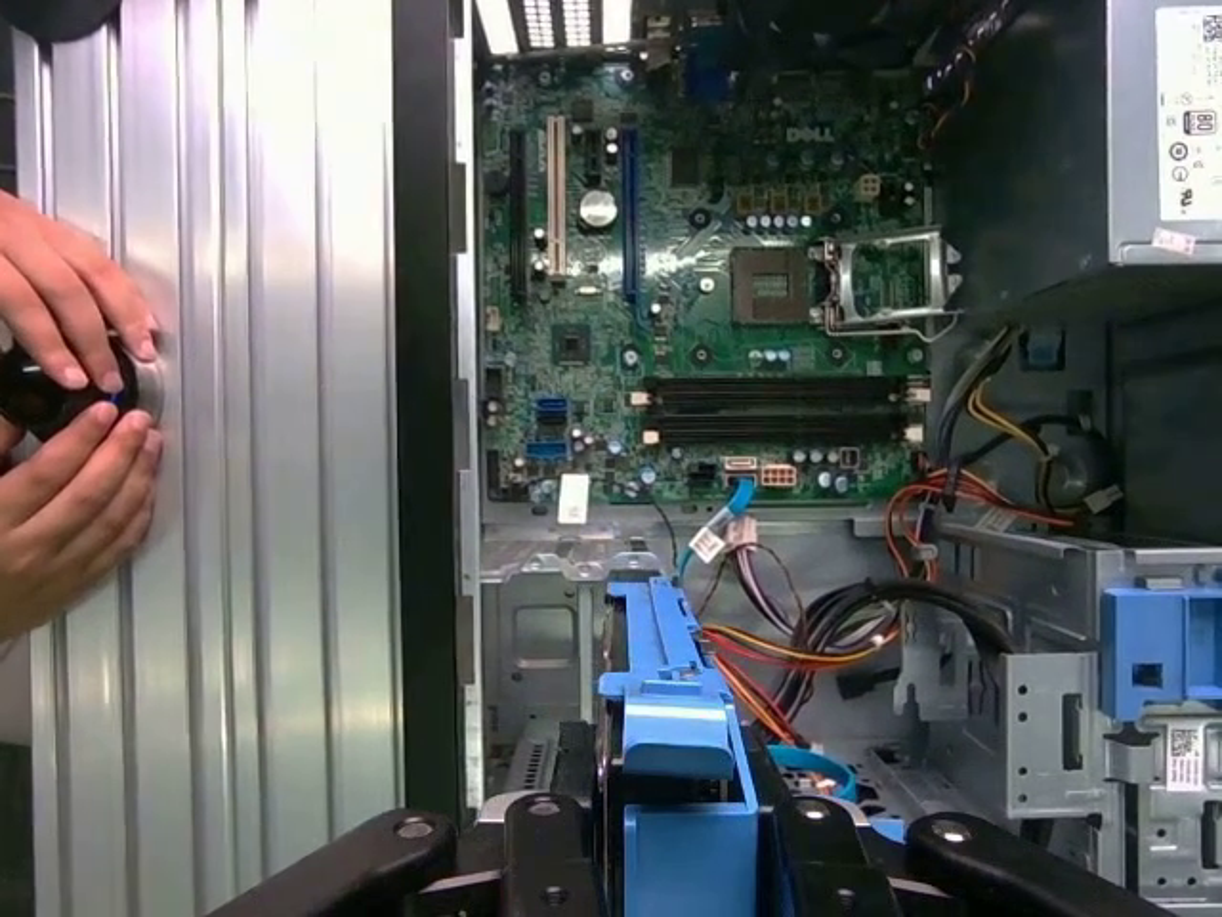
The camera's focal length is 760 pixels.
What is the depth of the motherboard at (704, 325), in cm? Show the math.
True size ≈ 23.1 cm
Edge pixels: (704, 75), (704, 499)
Size in pixels = 499 - 75 = 424 px
Depth = focal length * true size / size in pixels = 760 * 23.1 / 424 = 41.4 cm
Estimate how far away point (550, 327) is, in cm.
41.2
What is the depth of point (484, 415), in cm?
40.9
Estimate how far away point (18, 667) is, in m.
0.44
